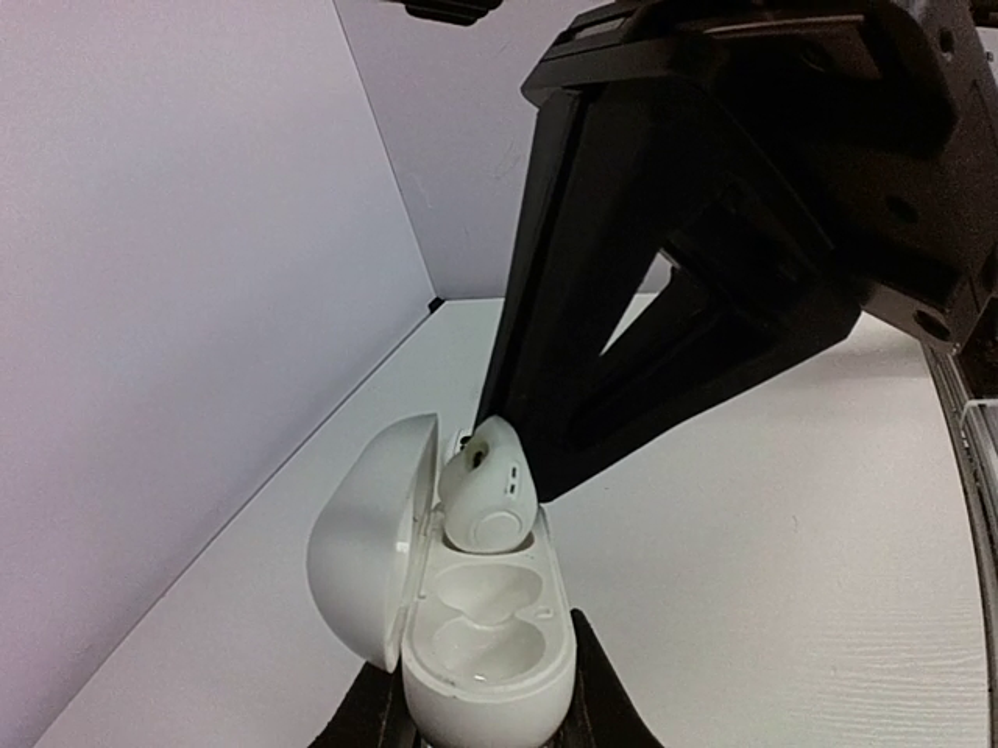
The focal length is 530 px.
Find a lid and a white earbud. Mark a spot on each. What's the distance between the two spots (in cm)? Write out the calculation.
Lid: at (365, 541), depth ~ 7.0 cm
White earbud: at (487, 483), depth ~ 8.8 cm
Gap in the image plane ~ 1.8 cm
Depth gap = 8.8 - 7.0 = 1.8 cm
Distance = sqrt(gap in the image plane**2 + depth gap**2) = sqrt(1.8**2 + 1.8**2) = 2.5 cm
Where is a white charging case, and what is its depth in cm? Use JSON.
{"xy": [479, 631], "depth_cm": 6.8}
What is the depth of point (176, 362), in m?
0.523
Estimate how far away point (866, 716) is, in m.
0.206
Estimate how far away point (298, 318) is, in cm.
68.0
